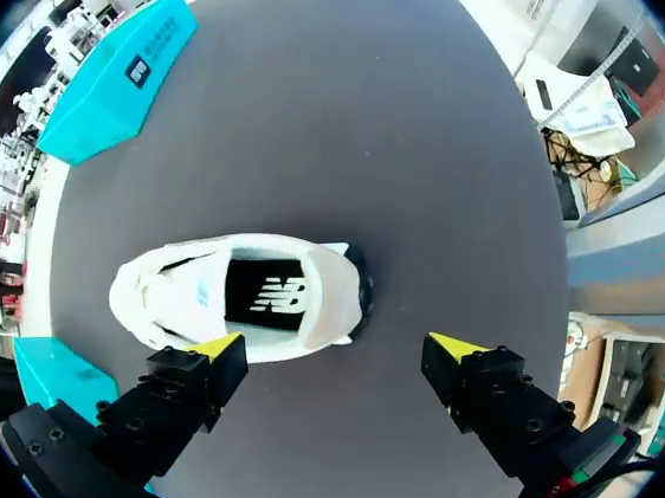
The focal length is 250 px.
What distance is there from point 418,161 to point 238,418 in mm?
353

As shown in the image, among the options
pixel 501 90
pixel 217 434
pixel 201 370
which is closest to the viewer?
pixel 201 370

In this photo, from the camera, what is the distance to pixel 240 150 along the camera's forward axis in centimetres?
27.3

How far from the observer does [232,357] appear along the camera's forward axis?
0.086 metres

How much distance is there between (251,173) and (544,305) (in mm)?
381

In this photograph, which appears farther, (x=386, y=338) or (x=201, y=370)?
(x=386, y=338)

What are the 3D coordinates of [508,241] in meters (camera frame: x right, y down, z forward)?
(0.195, -0.007, 0.229)

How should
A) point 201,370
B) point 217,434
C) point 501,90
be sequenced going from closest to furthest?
1. point 201,370
2. point 217,434
3. point 501,90

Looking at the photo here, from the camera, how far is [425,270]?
23.3 centimetres

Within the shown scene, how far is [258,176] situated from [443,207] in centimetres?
20.4

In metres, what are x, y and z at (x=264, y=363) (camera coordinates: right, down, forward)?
(-0.070, 0.118, 0.231)

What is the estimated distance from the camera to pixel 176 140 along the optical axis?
0.289 meters

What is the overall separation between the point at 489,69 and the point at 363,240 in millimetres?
365

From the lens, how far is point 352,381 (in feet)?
0.727

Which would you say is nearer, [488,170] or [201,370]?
[201,370]

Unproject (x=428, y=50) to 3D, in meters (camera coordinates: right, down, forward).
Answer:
(0.153, -0.315, 0.282)

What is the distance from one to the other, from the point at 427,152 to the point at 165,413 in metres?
0.299

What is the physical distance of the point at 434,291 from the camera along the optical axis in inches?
9.02

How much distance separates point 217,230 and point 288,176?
99 millimetres

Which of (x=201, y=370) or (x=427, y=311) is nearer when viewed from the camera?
(x=201, y=370)

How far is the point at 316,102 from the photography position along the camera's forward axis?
0.277 meters

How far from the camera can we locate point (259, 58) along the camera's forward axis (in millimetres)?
304

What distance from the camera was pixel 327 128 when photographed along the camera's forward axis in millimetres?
268
